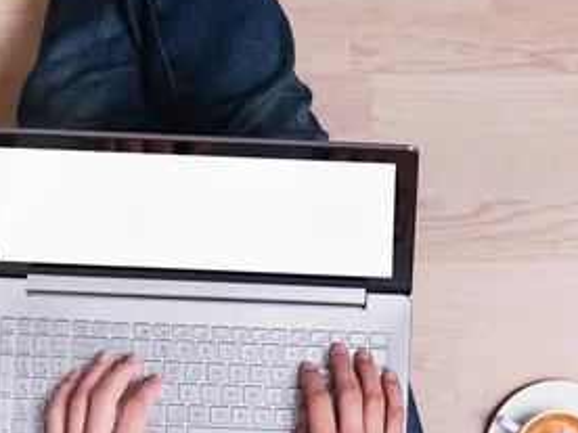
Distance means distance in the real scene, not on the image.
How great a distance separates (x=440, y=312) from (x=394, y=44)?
314mm

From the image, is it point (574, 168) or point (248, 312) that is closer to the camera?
point (248, 312)

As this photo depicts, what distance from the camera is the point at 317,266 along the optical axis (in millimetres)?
986

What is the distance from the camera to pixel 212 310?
1011 mm

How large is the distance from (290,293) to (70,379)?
222 millimetres

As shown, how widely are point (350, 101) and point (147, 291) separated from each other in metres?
0.37

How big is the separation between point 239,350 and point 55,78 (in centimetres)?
37

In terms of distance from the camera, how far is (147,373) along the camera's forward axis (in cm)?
101

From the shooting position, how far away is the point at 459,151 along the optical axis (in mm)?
1227

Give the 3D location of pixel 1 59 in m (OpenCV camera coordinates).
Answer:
(-0.33, -0.18, 1.27)

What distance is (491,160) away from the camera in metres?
1.23

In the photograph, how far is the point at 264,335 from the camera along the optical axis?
1.01 meters

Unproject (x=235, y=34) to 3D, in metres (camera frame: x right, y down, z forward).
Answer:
(-0.06, -0.19, 1.14)

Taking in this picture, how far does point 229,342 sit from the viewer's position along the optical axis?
39.8 inches

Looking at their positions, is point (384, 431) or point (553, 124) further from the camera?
point (553, 124)

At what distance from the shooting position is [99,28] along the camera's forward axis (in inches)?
45.8

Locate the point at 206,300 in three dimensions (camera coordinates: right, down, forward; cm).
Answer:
(-8, 8, 101)

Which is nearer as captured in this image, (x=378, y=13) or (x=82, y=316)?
(x=82, y=316)

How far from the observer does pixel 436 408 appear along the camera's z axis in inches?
47.3

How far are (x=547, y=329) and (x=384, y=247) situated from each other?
0.34 m

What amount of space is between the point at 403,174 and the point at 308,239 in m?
0.13
